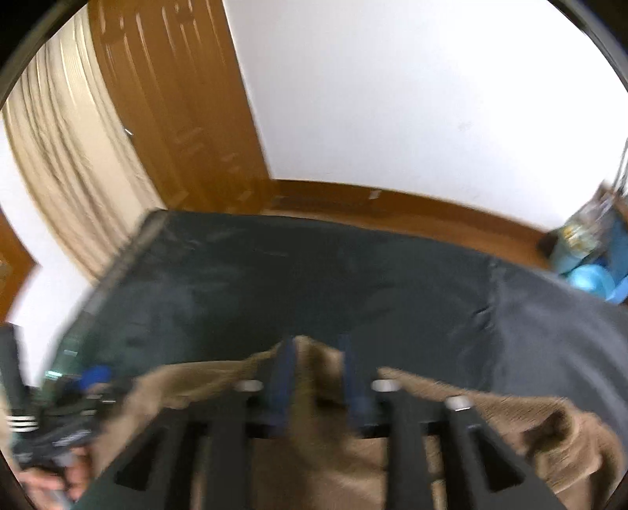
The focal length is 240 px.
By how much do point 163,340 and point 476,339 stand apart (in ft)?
0.87

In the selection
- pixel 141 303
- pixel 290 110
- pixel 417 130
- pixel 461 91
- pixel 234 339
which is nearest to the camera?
pixel 234 339

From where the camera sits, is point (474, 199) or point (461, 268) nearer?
point (461, 268)

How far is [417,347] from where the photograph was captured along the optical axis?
0.16m

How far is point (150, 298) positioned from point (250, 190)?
1327 millimetres

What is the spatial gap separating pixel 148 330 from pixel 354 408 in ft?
0.73

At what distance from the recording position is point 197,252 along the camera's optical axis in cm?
25.7

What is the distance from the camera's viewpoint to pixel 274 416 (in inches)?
2.42

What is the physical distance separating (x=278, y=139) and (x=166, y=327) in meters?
1.40

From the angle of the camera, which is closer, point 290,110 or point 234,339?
point 234,339

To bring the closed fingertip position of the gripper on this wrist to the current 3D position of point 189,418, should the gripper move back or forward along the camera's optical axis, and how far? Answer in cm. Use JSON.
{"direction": "back", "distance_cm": 7.3}

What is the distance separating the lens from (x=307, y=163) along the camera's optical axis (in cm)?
135.6

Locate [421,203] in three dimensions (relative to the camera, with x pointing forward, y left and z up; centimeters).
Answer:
(121.1, -57.1, 39.0)

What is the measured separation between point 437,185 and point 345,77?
2.345 feet

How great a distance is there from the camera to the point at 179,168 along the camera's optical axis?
912mm

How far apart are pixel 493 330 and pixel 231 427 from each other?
0.623 ft

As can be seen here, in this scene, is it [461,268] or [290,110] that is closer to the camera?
[461,268]

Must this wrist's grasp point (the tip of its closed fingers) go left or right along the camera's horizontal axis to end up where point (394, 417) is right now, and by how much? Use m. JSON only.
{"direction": "right", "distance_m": 0.021}

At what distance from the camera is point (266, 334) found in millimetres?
181

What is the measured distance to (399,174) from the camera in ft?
3.77

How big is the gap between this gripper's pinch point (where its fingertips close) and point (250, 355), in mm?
71

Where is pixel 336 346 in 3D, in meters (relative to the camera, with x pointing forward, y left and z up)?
(0.169, -0.013, -0.051)

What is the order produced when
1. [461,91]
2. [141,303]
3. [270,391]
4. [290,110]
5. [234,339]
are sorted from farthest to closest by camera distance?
[290,110], [461,91], [141,303], [234,339], [270,391]

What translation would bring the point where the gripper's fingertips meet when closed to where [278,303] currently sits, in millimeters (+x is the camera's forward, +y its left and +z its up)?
(70, 34, 12)

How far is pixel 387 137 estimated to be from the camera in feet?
3.34

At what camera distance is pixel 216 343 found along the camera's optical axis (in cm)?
18.1

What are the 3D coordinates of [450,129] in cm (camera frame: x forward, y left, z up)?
(83.1, -60.1, 65.9)
